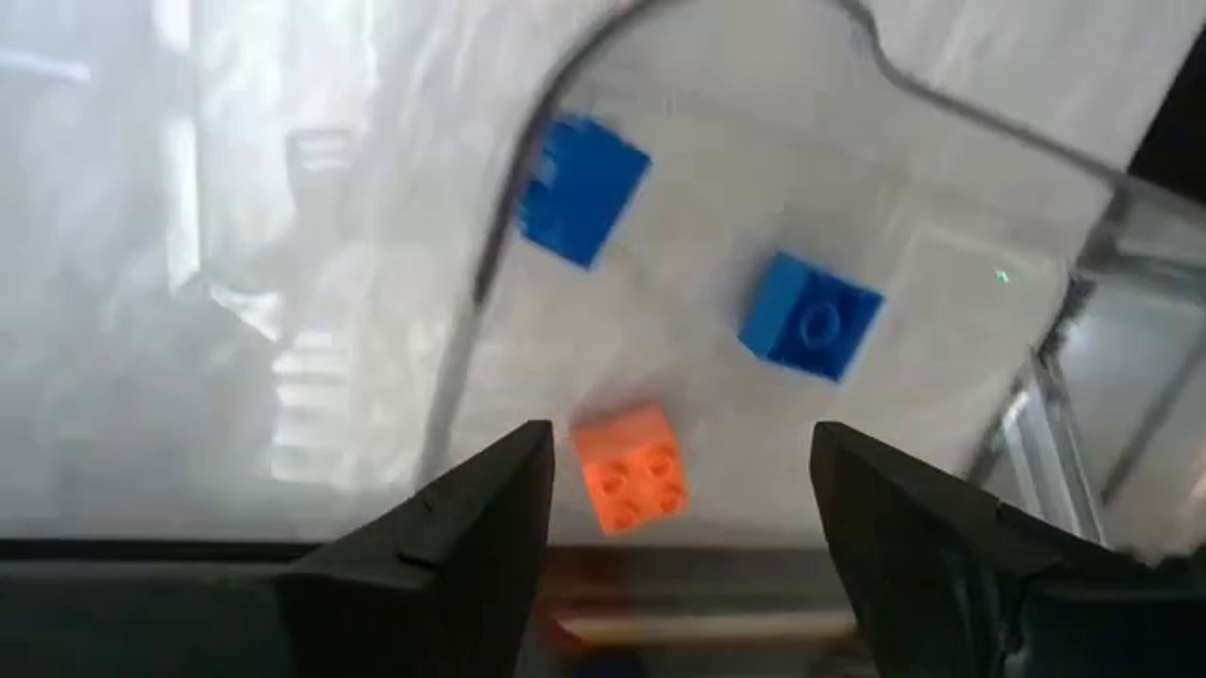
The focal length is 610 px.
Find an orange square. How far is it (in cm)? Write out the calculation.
Location: (628, 471)
Endpoints: (613, 412), (650, 521)
Apparent size = sqrt((650 - 613)^2 + (521 - 412)^2) = 115 px
True size: about 4.2 cm
Depth = focal length * true size / apparent size = 610 * 4.2 / 115 = 22.3 cm
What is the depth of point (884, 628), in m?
0.081
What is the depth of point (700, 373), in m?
0.227
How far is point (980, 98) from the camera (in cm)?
20.9
